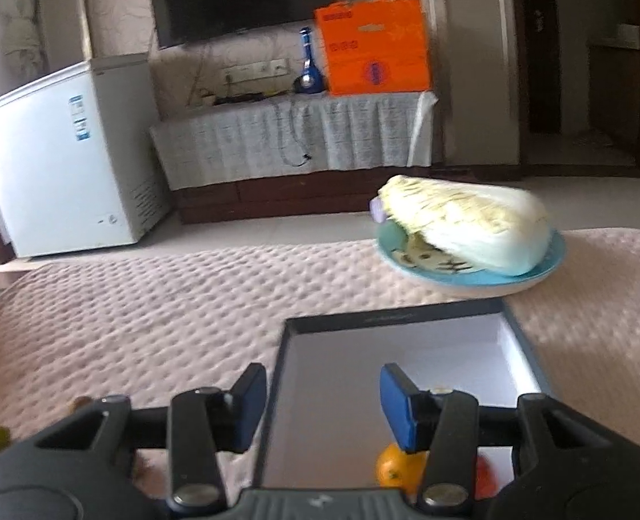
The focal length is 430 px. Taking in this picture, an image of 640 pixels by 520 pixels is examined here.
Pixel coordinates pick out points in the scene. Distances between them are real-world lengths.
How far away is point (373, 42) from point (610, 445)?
164.1 cm

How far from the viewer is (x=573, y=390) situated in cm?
25.8

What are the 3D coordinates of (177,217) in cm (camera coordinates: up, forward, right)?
(21.6, 204.5, -71.6)

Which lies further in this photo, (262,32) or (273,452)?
(262,32)

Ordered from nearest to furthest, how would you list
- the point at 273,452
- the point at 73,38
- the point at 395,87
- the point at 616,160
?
1. the point at 273,452
2. the point at 395,87
3. the point at 73,38
4. the point at 616,160

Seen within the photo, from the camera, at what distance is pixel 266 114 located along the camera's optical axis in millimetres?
1644

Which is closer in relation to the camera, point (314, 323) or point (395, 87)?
point (314, 323)

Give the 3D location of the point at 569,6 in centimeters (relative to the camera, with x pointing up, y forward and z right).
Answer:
(194.8, 238.7, 189.1)

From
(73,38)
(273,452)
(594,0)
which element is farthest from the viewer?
(594,0)

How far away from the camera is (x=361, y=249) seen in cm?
49.3

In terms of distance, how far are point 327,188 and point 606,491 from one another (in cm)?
173.3

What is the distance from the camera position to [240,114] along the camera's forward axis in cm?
165.8

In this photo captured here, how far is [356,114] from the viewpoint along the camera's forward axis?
5.228 feet

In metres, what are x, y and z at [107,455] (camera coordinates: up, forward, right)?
(-0.034, 0.063, -0.038)

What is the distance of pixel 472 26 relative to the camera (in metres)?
1.680

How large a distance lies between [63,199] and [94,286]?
151.1 centimetres

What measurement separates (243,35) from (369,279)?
1885mm

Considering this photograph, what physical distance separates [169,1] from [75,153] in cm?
90.1

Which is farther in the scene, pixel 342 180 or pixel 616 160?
pixel 616 160

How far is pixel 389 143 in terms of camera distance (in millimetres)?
1636

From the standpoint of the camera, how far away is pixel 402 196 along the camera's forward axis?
0.460 metres

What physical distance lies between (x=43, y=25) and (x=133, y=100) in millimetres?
1049

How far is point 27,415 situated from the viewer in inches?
11.67
